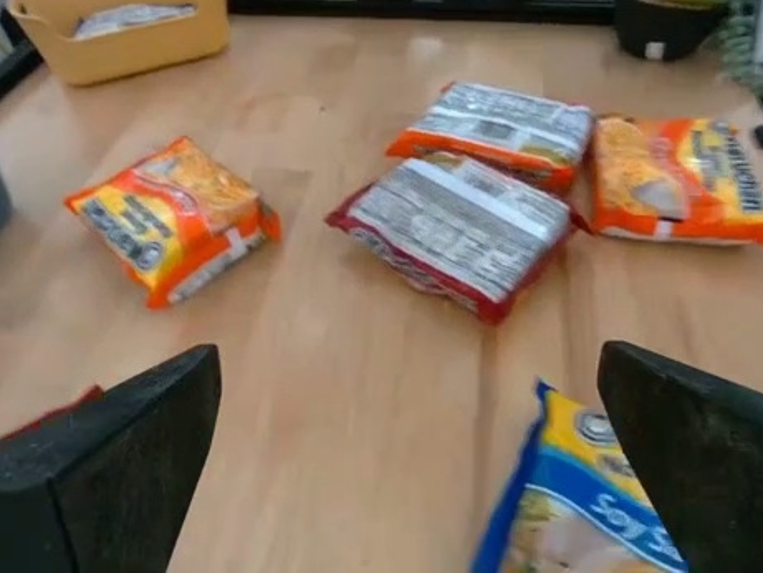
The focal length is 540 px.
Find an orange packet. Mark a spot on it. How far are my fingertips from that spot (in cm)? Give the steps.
Where the fingertips would meet: pixel (411, 374), depth ≈ 11.0 cm
Orange packet: pixel (676, 182), depth ≈ 35.4 cm
Forward = object depth − fingertip depth = 35.4 − 11.0 = 24.4 cm
Right of the fingertips ≈ 19.9 cm
Down from the fingertips ≈ -8.4 cm
Distance = √(forward² + right² + down²) = √(24.4² + 19.9² + (-8.4)²) = 32.6 cm
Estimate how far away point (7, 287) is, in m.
0.368
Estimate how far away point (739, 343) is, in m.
0.308
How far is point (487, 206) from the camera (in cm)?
34.2
